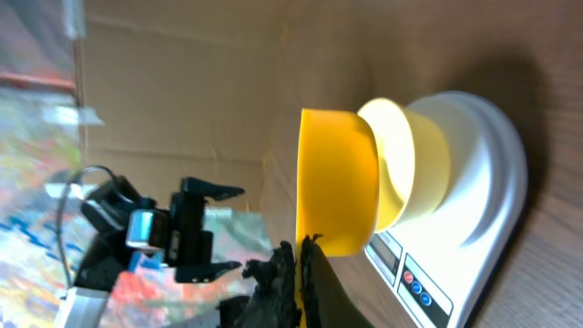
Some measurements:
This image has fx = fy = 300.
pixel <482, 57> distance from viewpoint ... 258 millimetres.
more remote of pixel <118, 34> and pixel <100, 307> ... Pixel <118, 34>.
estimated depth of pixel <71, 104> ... 917 millimetres.
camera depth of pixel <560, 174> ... 196 millimetres.
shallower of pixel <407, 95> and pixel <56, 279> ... Pixel <407, 95>.
